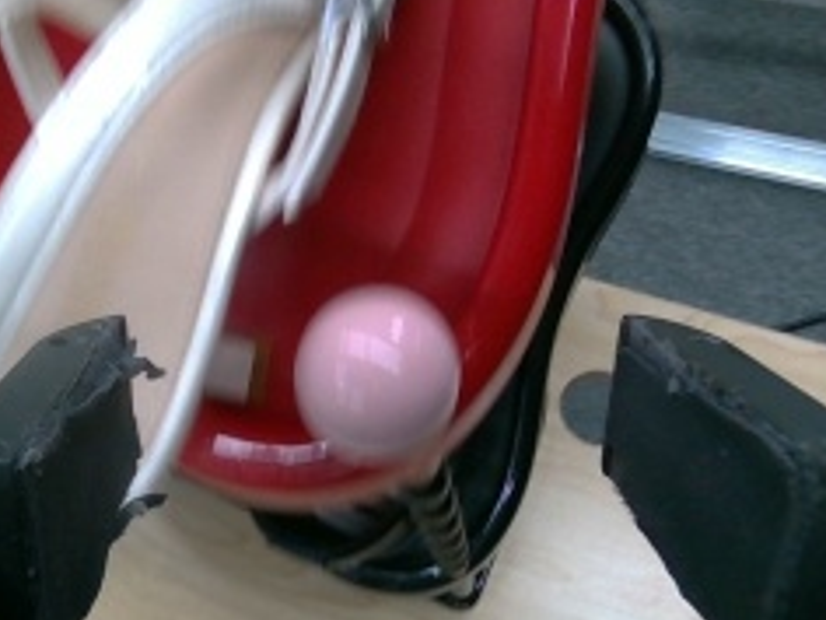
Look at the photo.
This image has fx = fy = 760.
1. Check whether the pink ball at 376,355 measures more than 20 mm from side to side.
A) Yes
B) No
A
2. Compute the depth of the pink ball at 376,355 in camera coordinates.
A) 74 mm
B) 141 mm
B
